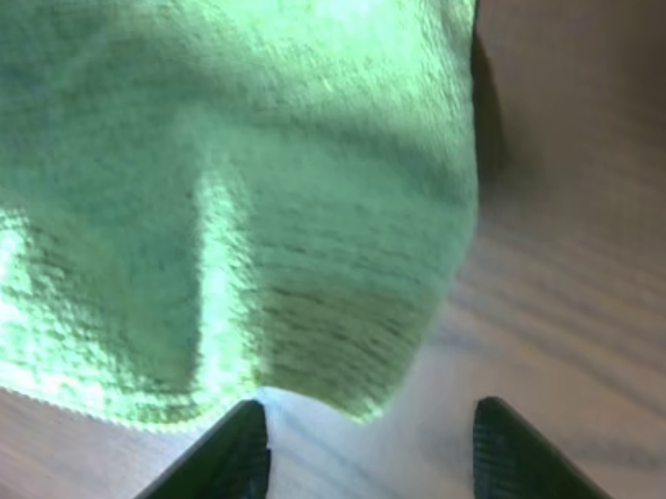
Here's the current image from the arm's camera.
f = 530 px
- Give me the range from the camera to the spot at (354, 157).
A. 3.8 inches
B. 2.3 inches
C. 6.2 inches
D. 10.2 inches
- C
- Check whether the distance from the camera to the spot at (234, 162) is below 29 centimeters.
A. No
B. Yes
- B
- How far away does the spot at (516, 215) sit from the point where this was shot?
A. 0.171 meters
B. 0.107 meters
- A
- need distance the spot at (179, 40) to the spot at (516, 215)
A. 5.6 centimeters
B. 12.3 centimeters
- B
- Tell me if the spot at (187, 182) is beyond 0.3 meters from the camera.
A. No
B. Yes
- A
